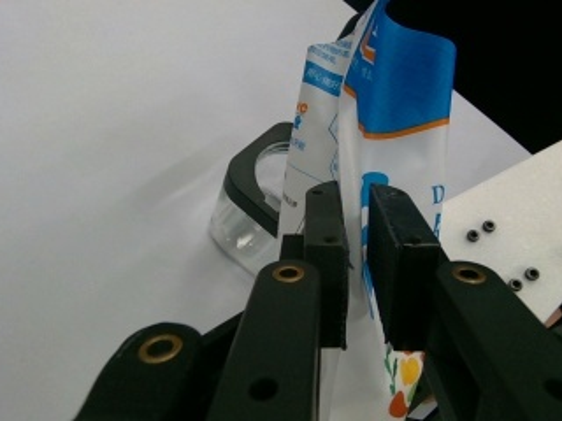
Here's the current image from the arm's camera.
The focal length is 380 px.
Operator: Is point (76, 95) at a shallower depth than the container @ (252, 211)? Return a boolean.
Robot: False
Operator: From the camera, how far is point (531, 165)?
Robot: 13.8 centimeters
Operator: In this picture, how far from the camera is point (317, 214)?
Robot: 9.2 centimeters
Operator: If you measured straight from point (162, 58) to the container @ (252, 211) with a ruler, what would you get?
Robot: 22.1 centimeters
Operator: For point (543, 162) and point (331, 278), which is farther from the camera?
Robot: Point (543, 162)
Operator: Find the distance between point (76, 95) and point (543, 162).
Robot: 32.5 centimeters
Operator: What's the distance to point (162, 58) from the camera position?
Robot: 36.5 centimeters
